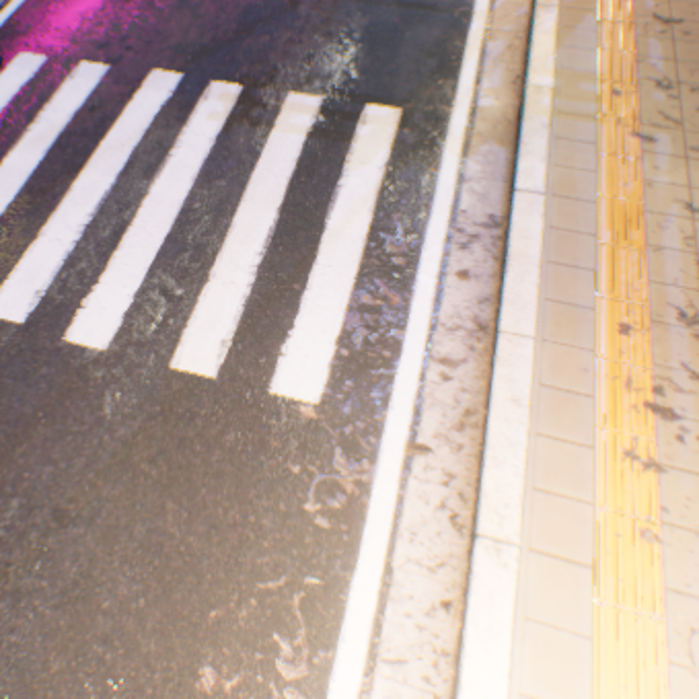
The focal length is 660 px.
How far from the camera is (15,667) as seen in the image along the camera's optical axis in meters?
3.47

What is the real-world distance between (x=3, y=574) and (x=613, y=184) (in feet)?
16.7

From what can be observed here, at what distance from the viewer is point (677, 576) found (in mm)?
3834

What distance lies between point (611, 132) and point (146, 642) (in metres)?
5.16

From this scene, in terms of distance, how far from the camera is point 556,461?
411 centimetres

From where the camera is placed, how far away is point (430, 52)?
6589 mm

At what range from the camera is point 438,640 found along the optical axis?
374 centimetres

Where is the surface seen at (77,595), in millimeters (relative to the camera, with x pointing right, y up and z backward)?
(-1551, -1366, -3681)

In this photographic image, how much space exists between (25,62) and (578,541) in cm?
653

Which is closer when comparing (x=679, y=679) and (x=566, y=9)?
(x=679, y=679)

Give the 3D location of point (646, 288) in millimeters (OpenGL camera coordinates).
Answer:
(1996, 453, -4840)

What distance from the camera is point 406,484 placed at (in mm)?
4178

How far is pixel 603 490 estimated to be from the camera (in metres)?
4.03

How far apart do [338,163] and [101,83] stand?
263 centimetres

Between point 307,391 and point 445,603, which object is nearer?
point 445,603

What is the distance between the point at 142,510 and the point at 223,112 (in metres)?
3.80

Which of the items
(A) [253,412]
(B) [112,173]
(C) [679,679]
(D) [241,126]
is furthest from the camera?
(D) [241,126]

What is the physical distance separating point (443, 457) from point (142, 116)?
4.14 metres

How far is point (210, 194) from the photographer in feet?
17.6

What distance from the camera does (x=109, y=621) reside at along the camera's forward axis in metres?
3.63

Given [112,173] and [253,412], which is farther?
[112,173]

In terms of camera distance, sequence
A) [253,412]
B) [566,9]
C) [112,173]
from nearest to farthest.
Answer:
[253,412] < [112,173] < [566,9]

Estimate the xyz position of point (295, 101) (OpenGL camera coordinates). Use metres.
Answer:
(-0.54, 2.39, -6.08)
